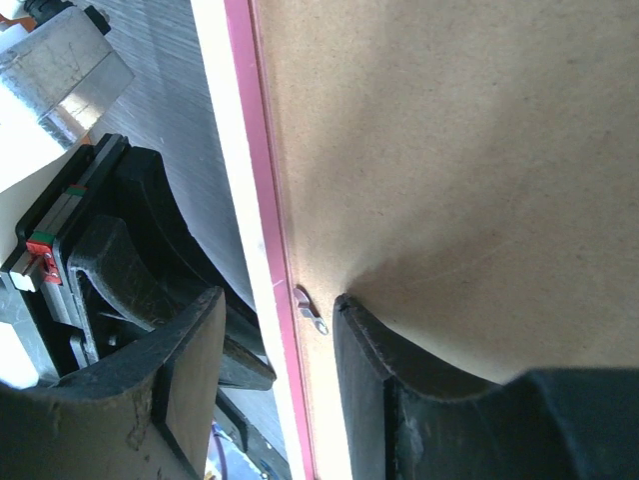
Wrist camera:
(1) Is the backing board at column 488, row 150 nearer than 70mm to the camera or not? Return JSON.
Solution: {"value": false}
(2) Is the spot at pixel column 186, row 39 nearer than 300mm to the camera or not? Return JSON.
Solution: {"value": true}
(3) Is the spot at pixel column 0, row 43 nearer than 60mm to the camera or not? Return JSON.
Solution: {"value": false}
(4) Is the spot at pixel column 617, row 237 nearer than 35mm to the camera or not? Return JSON.
Solution: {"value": false}
(5) Is the spot at pixel column 100, row 93 nearer than 73mm to the camera or not? Return JSON.
Solution: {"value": false}
